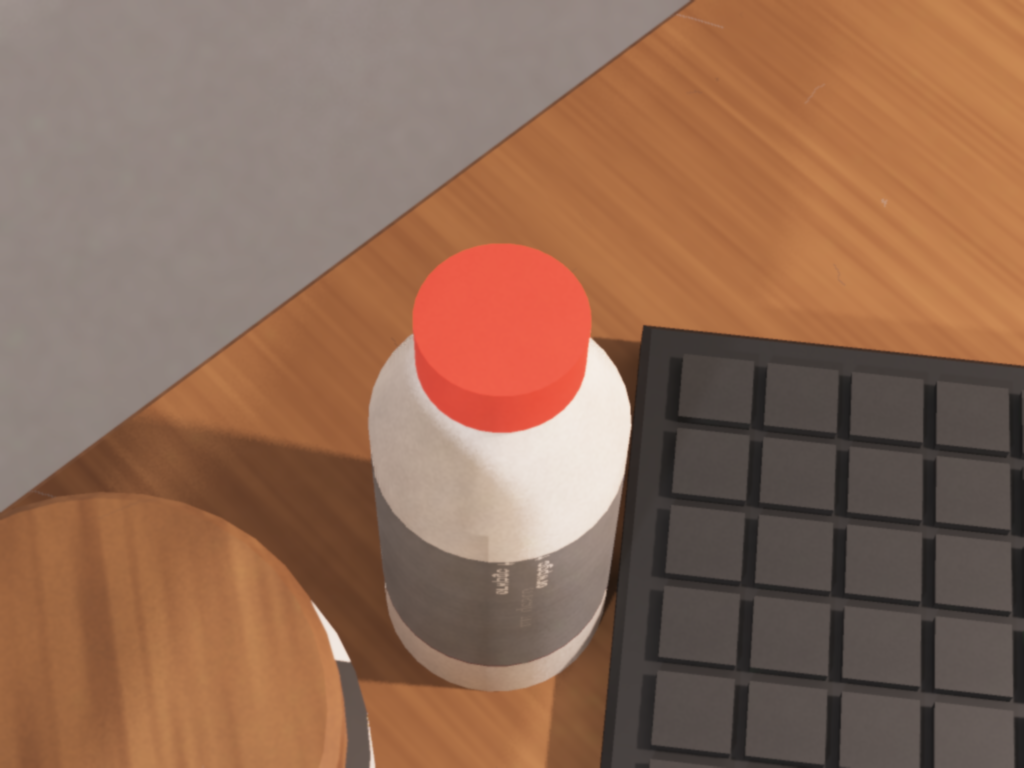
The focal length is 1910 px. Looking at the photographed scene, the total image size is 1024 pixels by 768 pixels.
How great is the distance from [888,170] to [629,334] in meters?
0.08

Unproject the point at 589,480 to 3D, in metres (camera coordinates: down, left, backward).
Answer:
(0.017, -0.014, -0.340)

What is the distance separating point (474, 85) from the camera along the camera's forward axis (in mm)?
1363

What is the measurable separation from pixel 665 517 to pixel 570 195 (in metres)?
0.10

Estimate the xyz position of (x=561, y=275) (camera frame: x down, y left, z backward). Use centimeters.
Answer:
(-1.8, -0.8, -32.5)

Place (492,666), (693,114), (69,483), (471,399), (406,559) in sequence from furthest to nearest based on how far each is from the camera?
(693,114)
(69,483)
(492,666)
(406,559)
(471,399)

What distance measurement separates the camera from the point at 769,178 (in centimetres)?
47.5

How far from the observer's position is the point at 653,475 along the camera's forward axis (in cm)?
41.9

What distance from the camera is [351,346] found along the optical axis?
450 mm

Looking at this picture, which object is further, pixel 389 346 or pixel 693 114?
pixel 693 114

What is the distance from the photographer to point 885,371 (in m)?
0.43

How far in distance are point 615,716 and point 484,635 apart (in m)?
0.03

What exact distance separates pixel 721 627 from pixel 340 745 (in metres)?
0.15

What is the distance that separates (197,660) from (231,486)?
6.41 inches

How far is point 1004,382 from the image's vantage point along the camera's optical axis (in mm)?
432

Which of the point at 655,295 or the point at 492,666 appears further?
the point at 655,295

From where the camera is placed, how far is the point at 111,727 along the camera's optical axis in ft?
0.87

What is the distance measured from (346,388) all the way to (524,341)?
13.2 cm

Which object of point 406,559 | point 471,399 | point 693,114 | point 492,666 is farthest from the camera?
point 693,114

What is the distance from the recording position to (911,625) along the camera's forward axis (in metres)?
0.40

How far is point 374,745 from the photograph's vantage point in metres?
0.40

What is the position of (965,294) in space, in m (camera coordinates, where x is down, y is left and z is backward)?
(-0.022, -0.109, -0.460)

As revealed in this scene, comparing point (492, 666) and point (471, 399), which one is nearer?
point (471, 399)
